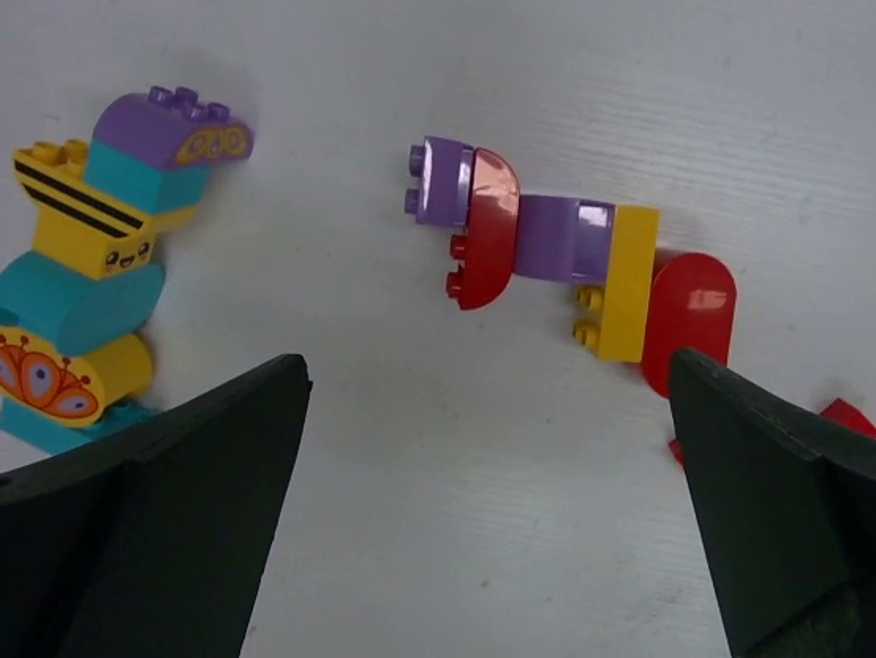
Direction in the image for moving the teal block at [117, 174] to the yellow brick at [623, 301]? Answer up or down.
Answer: down
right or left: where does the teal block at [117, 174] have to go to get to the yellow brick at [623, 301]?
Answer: right
